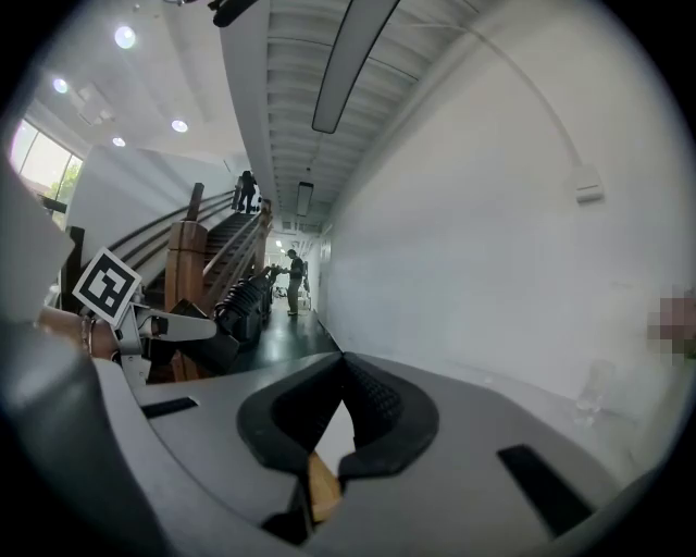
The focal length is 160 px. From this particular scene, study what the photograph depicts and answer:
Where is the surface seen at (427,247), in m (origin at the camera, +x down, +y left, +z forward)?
(-0.138, -0.426, 0.817)

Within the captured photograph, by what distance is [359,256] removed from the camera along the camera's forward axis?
1738 mm

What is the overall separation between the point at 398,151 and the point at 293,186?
216.5cm

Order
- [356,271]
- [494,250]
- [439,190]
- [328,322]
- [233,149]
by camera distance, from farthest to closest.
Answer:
[233,149]
[328,322]
[356,271]
[439,190]
[494,250]

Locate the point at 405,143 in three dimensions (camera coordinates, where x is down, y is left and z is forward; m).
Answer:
(-0.979, -0.427, 1.000)

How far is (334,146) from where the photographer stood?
1.69 metres

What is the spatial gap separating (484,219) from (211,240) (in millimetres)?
3933

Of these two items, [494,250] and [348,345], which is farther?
[348,345]

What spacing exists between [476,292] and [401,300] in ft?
1.66

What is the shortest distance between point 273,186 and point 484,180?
2766 mm

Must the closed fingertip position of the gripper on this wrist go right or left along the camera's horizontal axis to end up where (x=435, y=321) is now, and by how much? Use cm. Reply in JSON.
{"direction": "right", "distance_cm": 43.4}

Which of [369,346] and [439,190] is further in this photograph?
[369,346]

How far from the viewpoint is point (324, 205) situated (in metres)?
3.38

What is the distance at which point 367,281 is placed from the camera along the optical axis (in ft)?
4.98

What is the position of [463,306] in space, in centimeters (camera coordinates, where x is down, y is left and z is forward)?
(13.6, -47.7, 58.6)

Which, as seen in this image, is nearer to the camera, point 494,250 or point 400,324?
point 494,250

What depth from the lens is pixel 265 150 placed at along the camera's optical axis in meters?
1.50

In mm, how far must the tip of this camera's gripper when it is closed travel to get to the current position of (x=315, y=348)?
2455

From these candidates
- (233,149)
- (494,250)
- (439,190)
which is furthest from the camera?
(233,149)

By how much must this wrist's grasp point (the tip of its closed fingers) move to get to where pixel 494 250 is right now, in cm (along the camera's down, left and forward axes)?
(-13.5, -53.7, 36.8)

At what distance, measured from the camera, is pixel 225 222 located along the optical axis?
3.54m

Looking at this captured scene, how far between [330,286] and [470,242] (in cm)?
259.5

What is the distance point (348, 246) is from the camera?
212.6 cm

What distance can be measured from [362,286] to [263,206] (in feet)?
7.64

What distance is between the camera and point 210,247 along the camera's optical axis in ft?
8.33

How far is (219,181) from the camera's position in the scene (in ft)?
9.90

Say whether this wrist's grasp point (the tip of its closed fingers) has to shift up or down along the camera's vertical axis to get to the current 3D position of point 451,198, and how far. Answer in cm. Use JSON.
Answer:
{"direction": "up", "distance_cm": 41.0}
